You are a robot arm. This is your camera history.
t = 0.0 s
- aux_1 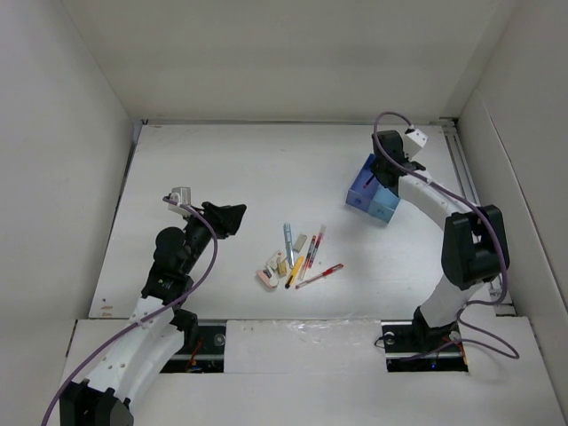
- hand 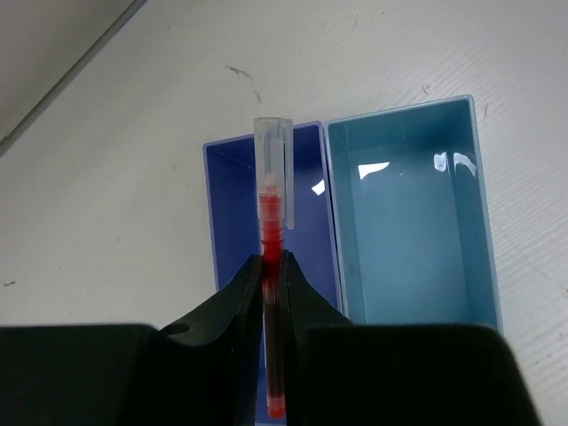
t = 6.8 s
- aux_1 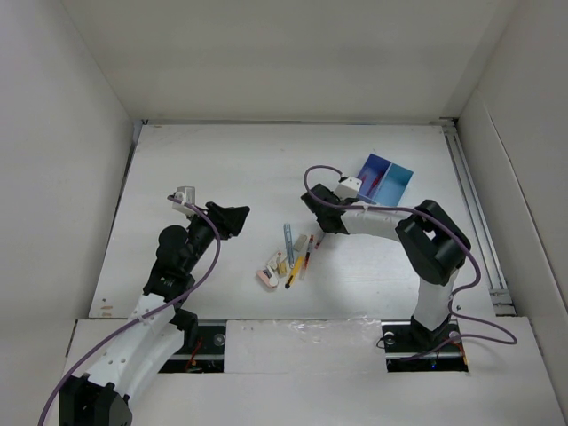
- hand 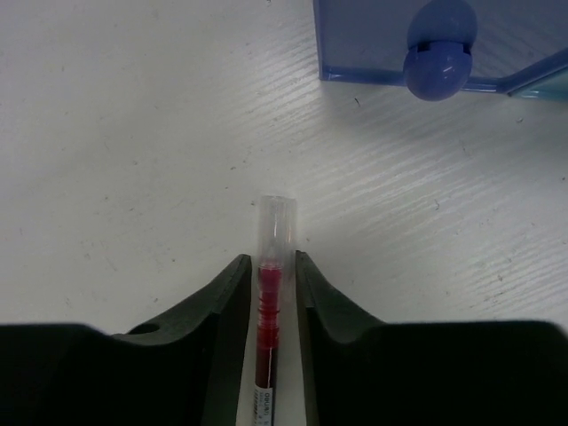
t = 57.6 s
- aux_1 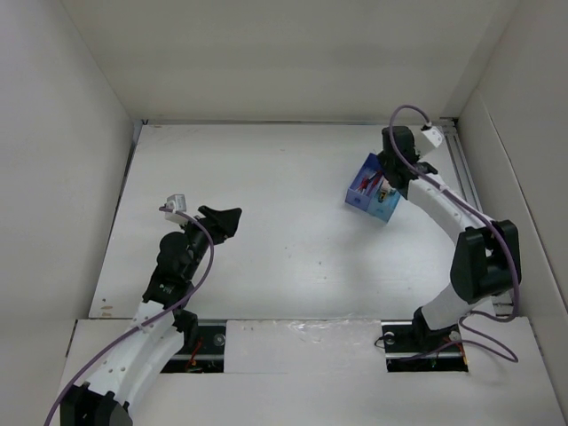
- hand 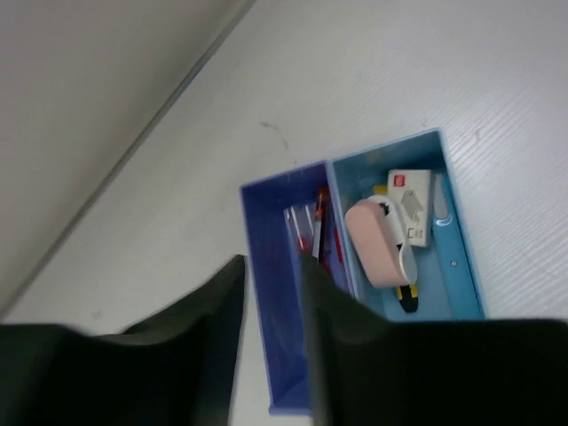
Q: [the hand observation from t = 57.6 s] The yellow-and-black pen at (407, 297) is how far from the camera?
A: Depth: 0.268 meters.
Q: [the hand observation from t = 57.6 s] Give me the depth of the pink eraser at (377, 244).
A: Somewhere near 0.231 meters.
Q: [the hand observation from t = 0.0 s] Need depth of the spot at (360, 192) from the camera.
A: Roughly 0.251 meters from the viewpoint.
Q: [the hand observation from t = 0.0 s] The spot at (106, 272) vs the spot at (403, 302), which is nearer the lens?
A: Going with the spot at (403, 302).
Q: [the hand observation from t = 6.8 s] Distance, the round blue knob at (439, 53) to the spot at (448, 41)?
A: Somewhere around 0.004 meters.
